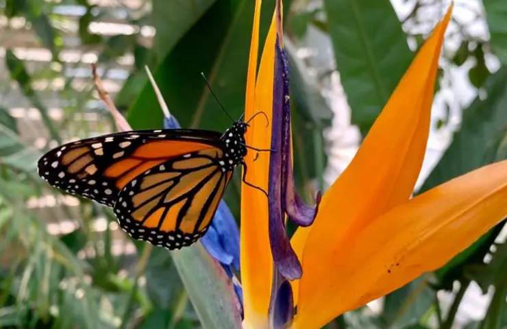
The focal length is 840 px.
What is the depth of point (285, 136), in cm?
21.7
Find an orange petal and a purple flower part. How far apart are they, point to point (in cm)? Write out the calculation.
Orange petal: pixel (372, 176), depth ≈ 21.6 cm
Purple flower part: pixel (280, 173), depth ≈ 21.7 cm
Offset in the image plane ≈ 2.4 cm
Depth offset = 21.7 - 21.6 = 0.1 cm
Distance = √(offset in the image plane² + depth offset²) = √(2.4² + 0.1²) = 2.4 cm
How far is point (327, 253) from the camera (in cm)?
22.4
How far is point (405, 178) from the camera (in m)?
0.214
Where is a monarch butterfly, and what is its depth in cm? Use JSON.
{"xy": [153, 178], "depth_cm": 28.2}
